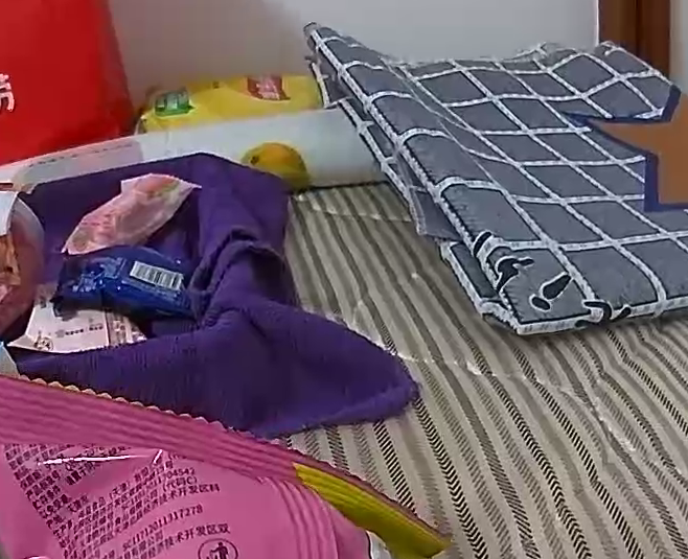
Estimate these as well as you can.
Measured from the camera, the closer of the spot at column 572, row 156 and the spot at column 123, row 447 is the spot at column 123, row 447.
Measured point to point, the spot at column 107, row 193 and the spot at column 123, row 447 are 27.5 centimeters apart.
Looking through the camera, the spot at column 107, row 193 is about 35.0 centimeters away.
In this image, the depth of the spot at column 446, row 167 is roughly 29.4 centimeters.
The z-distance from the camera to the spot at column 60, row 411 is 10.4 centimeters.
